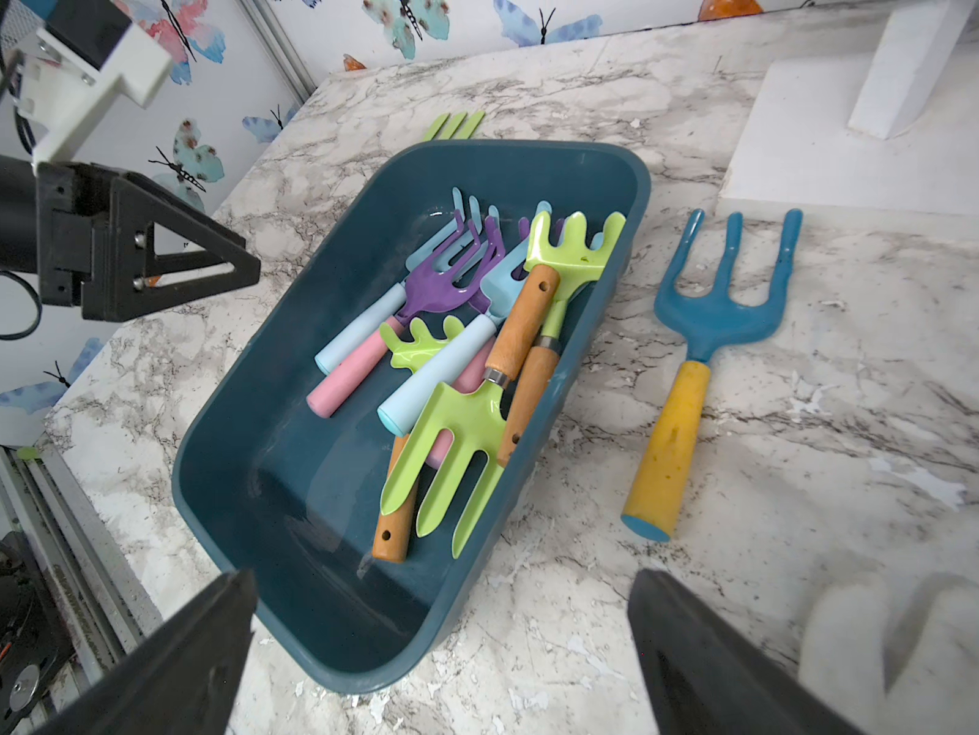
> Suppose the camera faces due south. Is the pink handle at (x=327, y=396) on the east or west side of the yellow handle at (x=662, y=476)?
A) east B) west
A
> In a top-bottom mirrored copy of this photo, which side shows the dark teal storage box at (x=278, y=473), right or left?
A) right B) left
B
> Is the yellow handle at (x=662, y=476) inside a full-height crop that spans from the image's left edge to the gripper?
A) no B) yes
A
